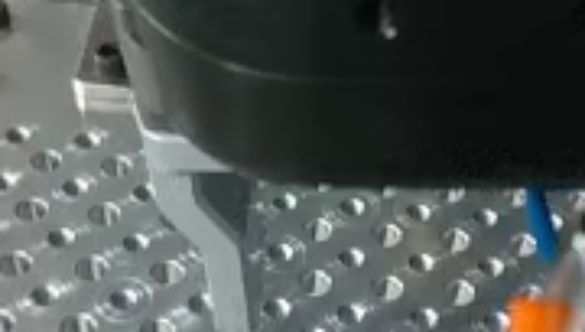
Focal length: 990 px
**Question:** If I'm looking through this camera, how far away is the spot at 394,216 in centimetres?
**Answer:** roughly 28.8 cm

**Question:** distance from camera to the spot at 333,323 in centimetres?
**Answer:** roughly 25.8 cm

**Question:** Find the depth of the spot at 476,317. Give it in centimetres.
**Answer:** roughly 26.3 cm

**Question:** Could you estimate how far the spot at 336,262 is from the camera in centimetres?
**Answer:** roughly 27.4 cm

